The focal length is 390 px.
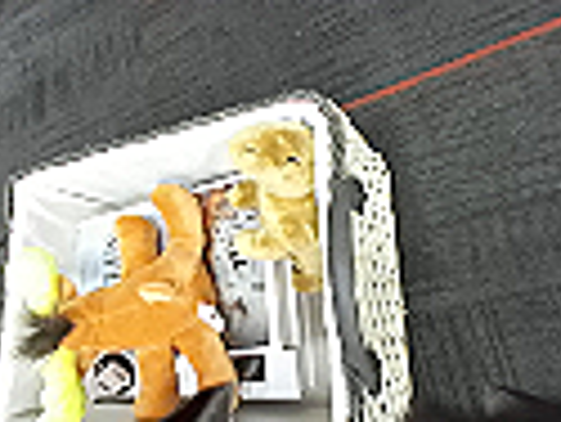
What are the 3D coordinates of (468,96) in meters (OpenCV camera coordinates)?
(0.201, -0.122, 0.409)

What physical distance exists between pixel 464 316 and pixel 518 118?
0.20m

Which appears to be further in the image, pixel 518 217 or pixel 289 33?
pixel 289 33

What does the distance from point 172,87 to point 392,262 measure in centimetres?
43.3

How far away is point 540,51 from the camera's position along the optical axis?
0.38m

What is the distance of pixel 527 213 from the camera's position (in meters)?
0.36

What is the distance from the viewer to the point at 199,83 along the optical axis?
591 millimetres

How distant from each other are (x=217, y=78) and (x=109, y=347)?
1.272 ft

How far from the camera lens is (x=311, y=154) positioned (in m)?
0.30

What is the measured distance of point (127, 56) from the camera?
0.68 metres

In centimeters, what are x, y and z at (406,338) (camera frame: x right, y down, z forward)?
(12.7, 12.9, 38.8)

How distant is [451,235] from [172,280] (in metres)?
0.27

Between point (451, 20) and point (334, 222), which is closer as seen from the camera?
point (334, 222)

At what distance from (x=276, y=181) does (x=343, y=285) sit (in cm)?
10.6

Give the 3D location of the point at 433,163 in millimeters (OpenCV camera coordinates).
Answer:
(164, -51, 413)

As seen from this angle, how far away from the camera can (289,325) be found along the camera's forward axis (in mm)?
375

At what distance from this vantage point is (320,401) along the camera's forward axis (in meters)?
0.39

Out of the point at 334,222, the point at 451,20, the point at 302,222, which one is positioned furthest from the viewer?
the point at 451,20

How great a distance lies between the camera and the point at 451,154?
40.6 centimetres

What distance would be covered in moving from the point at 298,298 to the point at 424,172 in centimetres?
19.1

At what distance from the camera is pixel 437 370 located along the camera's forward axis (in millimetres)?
374

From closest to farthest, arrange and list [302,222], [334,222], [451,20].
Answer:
[334,222], [302,222], [451,20]

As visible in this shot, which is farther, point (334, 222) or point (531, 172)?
point (531, 172)
